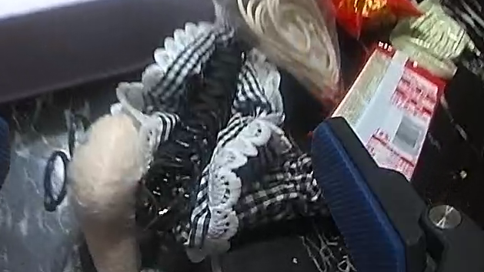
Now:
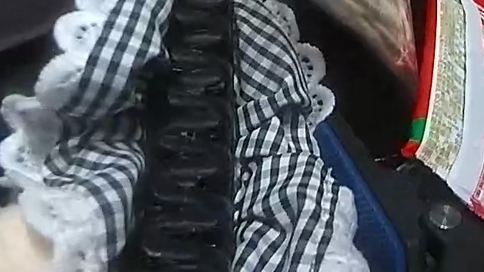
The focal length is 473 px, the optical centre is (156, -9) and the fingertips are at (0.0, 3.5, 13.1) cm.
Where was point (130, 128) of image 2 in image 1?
[178, 105]
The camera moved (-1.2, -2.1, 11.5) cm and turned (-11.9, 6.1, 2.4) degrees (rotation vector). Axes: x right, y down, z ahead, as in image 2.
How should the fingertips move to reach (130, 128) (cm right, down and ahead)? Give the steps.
In image 1: (178, 105)
Lens distortion: small
Corrected for the turn = (178, 105) rotated by (11.9, -6.1, -2.4) degrees = (130, 5)
Shift in y = 5 - 128 = -123 px
Pixels from centre = 5 - (-9) = 14 px
Depth = (focal length * move down - pixels from centre * move ahead) / shift = (473 * (-2.1) - 14 * 11.5) / (-123) = (-993.3 - 161) / (-123) = -1154.3 / (-123) = 9.4 cm
Right of the camera = (x - centre x) * depth / focal length = (130 - 156) * 9.4 / 473 = -0.5 cm
Down from the camera = (y - centre y) * depth / focal length = (128 - (-9)) * 9.4 / 473 = 2.7 cm
From the fingertips = (right, down, depth) - fingertips = (-0.5, 2.7, 9.4) - (0.0, 3.5, 13.1) = (-0.5, -0.8, -3.7) cm
Would the fingertips close on that exact spot? maybe
